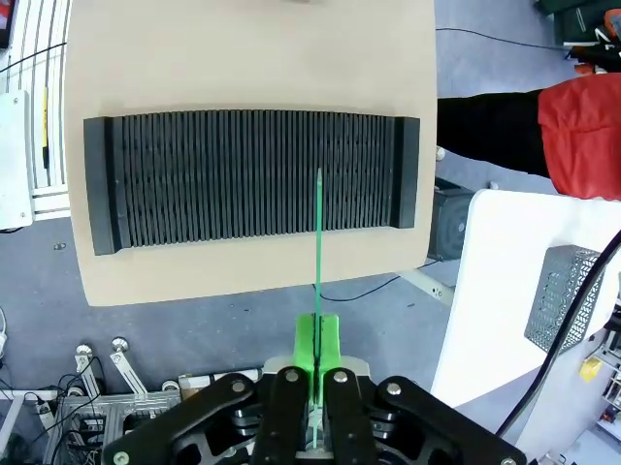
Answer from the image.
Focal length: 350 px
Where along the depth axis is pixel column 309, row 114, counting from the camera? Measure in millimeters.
I'd say 470mm.

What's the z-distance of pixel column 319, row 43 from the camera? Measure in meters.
It's 0.464m away.

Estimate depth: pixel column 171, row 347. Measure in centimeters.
The depth is 145.3cm.

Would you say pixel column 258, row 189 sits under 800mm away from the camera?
Yes

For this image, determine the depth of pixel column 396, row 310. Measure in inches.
73.4in from the camera.

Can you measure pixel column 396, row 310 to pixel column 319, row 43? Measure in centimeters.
roughly 162.4cm

